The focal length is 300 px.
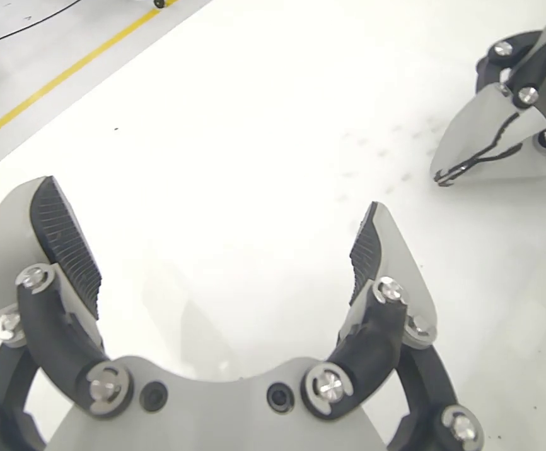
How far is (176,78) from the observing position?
0.33 metres

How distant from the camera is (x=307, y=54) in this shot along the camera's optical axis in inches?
12.63

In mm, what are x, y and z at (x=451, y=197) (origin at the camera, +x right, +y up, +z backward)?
(130, 21, -239)

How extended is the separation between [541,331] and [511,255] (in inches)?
1.89

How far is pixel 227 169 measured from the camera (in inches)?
10.47

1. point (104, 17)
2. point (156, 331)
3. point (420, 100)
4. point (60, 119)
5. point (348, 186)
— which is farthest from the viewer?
point (104, 17)

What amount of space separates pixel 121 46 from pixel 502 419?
2.13 m

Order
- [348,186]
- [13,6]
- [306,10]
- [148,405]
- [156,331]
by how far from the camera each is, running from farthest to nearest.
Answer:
[13,6] → [306,10] → [348,186] → [156,331] → [148,405]

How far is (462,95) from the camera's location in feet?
0.91

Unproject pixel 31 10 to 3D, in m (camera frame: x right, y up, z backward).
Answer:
(-2.130, 1.900, -2.085)

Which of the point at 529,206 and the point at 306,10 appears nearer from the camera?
the point at 529,206

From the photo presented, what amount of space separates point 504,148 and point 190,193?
0.21m

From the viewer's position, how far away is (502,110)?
0.530 feet

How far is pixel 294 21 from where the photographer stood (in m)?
0.35

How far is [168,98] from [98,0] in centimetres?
258.9

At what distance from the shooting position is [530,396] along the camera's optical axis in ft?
0.62

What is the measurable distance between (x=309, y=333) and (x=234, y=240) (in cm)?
8.3

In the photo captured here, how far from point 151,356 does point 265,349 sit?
0.08m

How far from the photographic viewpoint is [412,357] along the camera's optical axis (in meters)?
0.09

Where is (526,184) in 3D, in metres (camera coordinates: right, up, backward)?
(0.186, 0.030, -0.240)

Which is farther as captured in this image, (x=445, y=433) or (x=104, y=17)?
(x=104, y=17)

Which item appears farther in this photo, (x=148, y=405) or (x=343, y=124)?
(x=343, y=124)

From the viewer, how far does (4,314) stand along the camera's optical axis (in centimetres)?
6.7
